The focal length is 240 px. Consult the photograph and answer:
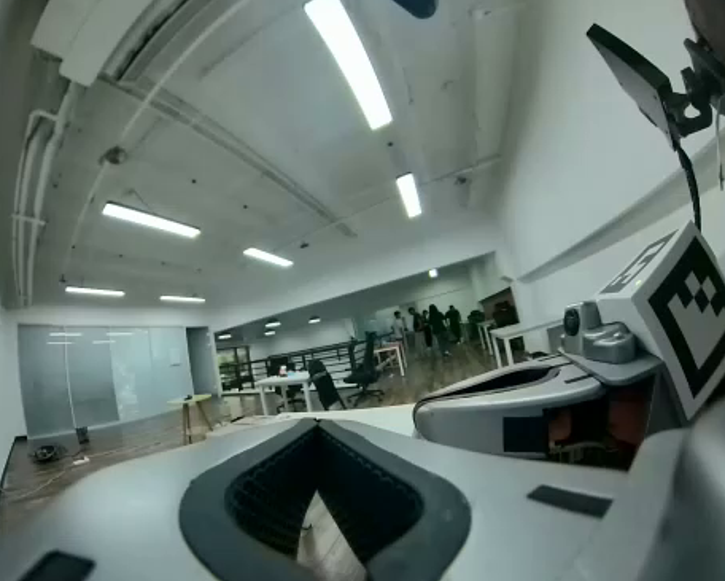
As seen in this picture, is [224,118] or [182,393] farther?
[182,393]

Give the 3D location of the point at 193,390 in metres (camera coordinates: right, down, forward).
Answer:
(-4.450, 2.713, 5.122)

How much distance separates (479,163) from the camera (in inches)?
124.08

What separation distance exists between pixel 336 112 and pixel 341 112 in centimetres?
5.4

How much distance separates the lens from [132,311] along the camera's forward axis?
164.50 inches

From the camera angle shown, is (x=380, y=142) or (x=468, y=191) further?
(x=468, y=191)

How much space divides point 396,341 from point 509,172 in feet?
13.31

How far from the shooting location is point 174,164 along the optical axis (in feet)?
7.42

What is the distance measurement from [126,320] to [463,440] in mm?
6779

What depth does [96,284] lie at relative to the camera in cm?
340.6

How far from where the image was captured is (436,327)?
18.798ft

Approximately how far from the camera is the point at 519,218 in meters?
3.27

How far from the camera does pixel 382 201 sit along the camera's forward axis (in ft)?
12.88

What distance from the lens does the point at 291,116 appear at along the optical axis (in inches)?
86.64

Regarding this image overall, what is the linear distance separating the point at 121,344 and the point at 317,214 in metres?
5.38

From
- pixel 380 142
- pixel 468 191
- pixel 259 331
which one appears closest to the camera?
pixel 380 142

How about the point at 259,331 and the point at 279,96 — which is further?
the point at 259,331

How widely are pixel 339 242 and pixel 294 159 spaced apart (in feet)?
8.88

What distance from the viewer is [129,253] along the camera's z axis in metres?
3.58

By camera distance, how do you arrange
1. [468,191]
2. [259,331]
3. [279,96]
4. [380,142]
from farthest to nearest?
[259,331], [468,191], [380,142], [279,96]

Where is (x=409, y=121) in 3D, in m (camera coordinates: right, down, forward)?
(0.615, -1.990, 2.581)

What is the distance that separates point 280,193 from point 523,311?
15.258 feet

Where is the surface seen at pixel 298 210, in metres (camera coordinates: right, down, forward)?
(-1.135, -1.461, 4.154)
